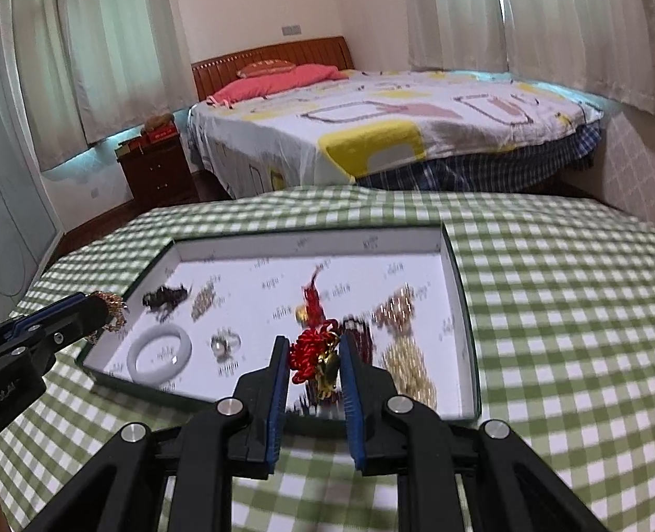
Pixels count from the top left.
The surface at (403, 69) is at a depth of 2.0 m.
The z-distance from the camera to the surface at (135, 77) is 1.7 m.
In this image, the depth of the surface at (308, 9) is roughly 2.1 m.
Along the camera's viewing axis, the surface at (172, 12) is 1.5 m out.
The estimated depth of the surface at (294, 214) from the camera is 0.4 m.
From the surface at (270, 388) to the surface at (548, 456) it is 0.2 m.
